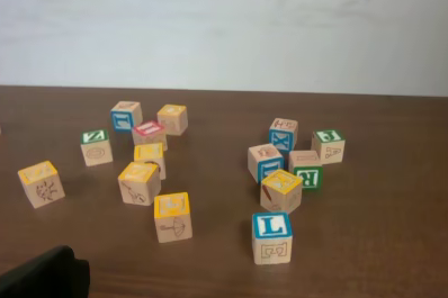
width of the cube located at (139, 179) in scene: 4.0cm
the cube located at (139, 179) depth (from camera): 36.4cm
